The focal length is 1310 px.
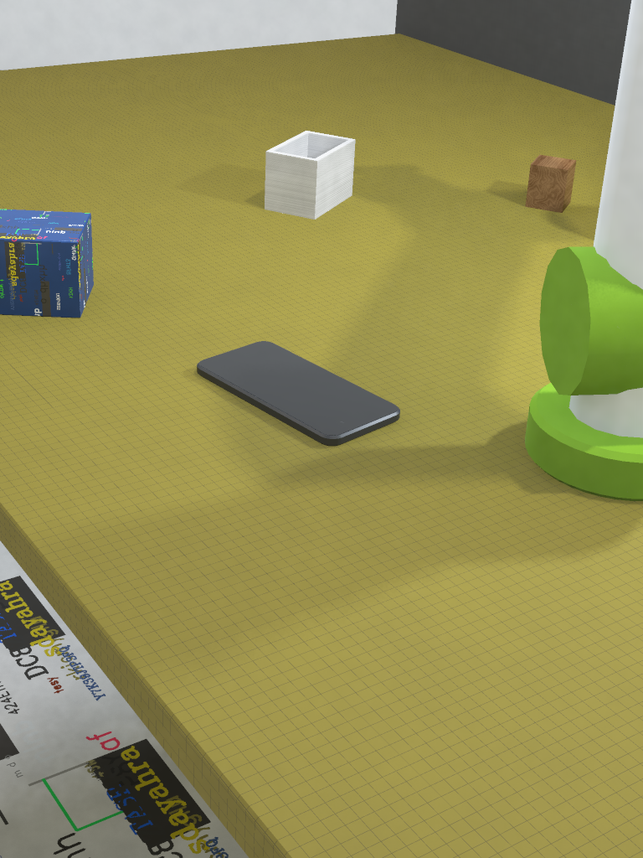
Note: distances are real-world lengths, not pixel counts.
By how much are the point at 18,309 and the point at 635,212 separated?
0.518 metres

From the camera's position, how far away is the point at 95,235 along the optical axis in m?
1.243

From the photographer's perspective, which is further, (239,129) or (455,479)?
(239,129)

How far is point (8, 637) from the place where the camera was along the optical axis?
1.670 metres

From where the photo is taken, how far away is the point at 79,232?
105.8 centimetres

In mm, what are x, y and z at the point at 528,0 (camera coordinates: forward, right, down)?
(1875, 297, -615)

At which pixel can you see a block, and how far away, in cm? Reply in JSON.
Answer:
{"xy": [550, 183], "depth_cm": 135.8}

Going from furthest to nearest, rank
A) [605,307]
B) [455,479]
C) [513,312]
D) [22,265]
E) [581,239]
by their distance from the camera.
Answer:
1. [581,239]
2. [513,312]
3. [22,265]
4. [455,479]
5. [605,307]

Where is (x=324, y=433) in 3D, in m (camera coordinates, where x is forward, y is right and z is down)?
(0.898, 0.002, 0.003)

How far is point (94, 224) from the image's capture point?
126.8 centimetres

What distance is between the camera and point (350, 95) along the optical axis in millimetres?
1761

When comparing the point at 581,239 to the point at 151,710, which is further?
the point at 581,239

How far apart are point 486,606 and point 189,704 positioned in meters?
0.185

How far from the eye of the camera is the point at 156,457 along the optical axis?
34.45 inches

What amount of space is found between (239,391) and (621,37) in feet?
3.422

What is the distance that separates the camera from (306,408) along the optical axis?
3.050ft

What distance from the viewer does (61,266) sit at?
41.26 inches

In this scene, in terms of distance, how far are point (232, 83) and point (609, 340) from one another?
3.644ft
